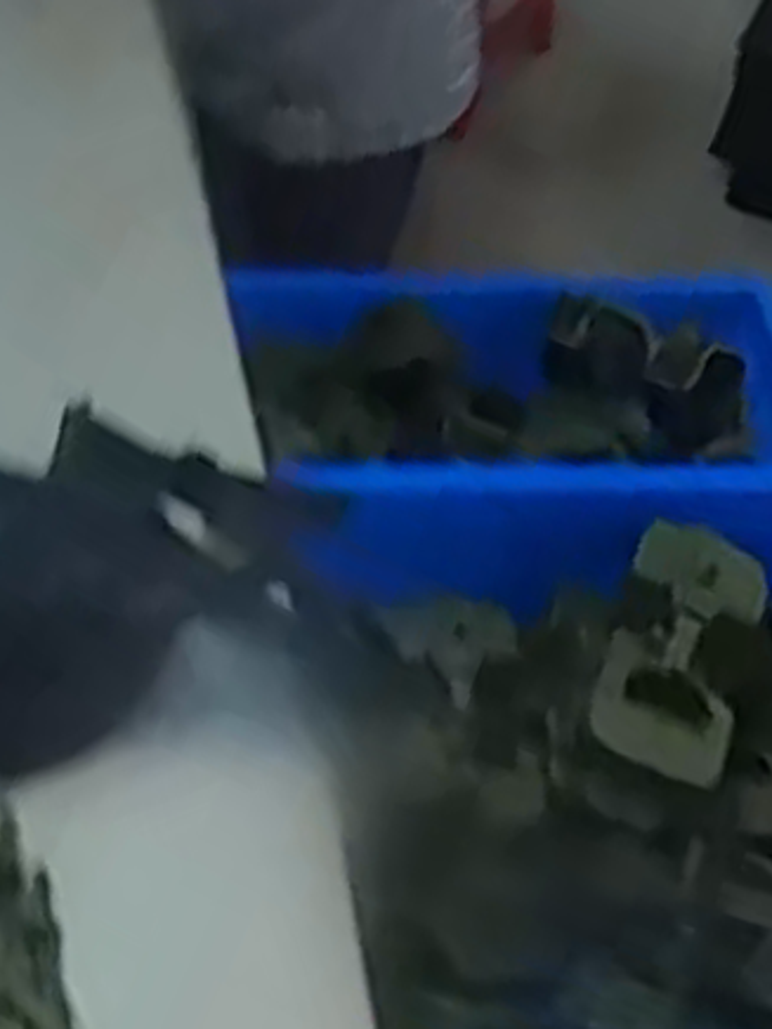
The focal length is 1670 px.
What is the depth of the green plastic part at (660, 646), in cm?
94.5
